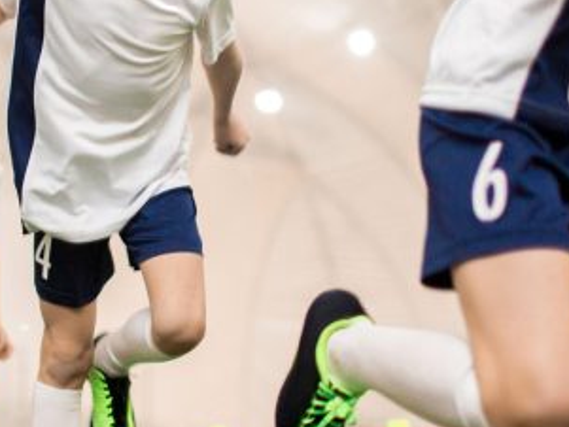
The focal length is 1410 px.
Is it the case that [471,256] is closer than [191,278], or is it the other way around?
[471,256]

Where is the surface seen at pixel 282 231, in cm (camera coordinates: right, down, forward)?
(-3, 20, 1582)

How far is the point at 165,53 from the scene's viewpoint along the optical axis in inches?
133

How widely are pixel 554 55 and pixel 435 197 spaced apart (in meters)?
0.28

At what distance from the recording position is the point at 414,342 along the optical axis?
2.59 meters

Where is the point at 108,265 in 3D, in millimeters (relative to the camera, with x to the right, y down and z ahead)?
(-431, 128, 3448)

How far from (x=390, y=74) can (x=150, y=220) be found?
440 inches

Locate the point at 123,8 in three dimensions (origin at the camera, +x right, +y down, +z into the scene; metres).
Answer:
(-0.38, -0.48, 3.29)

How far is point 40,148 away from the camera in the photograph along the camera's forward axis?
11.0 feet

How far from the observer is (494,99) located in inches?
87.4

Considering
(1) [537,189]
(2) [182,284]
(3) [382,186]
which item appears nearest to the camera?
(1) [537,189]

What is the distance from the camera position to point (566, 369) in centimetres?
210

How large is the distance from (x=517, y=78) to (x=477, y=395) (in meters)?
0.50

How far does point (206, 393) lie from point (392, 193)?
3.07 meters

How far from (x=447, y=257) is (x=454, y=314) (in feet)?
43.1

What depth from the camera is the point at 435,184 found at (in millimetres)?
2274

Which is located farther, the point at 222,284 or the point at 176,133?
the point at 222,284

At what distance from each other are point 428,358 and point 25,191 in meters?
1.26

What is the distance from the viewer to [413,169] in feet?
49.1

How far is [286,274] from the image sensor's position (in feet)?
52.1

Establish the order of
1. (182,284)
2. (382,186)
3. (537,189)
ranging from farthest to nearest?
1. (382,186)
2. (182,284)
3. (537,189)

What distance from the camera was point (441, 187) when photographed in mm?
2251
